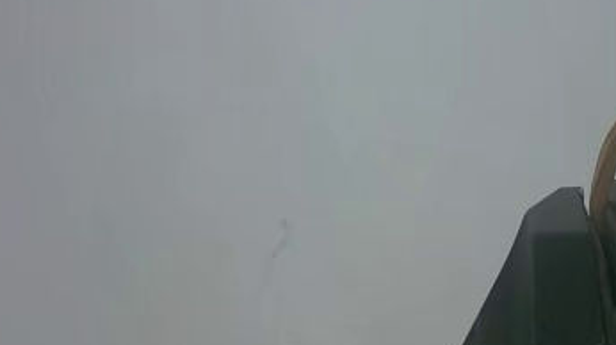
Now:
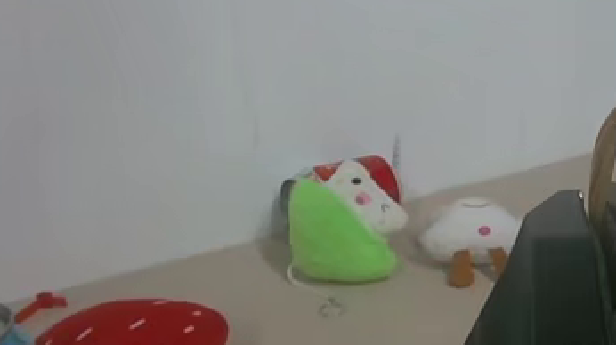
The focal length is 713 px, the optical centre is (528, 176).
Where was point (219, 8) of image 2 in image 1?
[274, 320]
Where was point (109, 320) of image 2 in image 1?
out of view
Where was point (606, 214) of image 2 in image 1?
on the gripper
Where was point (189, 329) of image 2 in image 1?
out of view
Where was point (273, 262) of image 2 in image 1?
out of view
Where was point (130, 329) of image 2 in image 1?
out of view
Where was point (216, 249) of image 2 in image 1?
out of view
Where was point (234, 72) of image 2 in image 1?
out of view
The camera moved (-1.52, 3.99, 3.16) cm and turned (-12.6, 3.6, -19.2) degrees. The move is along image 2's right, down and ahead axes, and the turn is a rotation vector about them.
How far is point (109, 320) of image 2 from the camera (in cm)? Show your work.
Match in image 1: out of view, so can't triangulate
Depth ≈ 35.1 cm
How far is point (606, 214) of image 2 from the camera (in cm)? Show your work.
Match in image 1: it moves with the camera, so can't triangulate
Depth ≈ 8.2 cm
